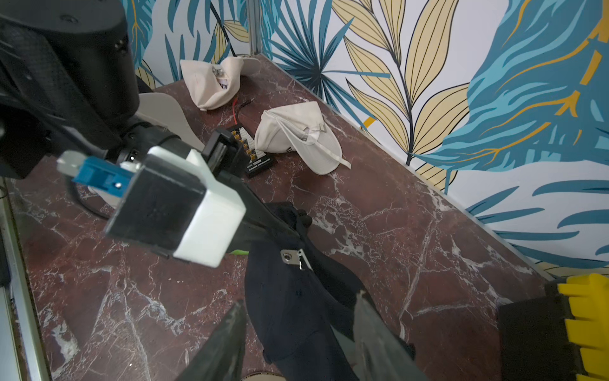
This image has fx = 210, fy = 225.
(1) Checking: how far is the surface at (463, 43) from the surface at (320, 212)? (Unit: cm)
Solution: 39.2 cm
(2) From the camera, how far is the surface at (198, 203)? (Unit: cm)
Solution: 8.8 cm
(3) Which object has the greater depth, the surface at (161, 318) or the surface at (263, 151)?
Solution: the surface at (263, 151)
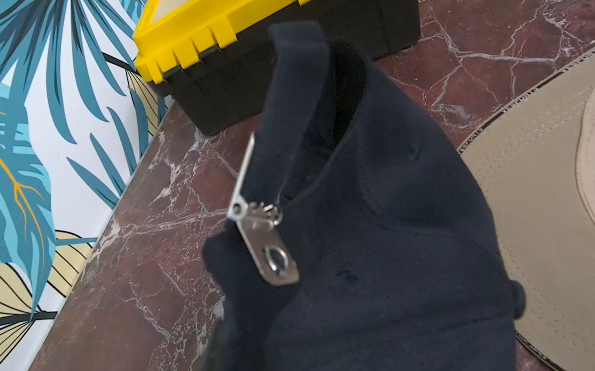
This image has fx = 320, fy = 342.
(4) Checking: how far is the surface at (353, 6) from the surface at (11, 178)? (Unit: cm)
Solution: 49.0 cm
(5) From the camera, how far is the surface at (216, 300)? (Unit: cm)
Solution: 34.0 cm
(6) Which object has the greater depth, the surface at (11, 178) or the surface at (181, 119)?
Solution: the surface at (181, 119)
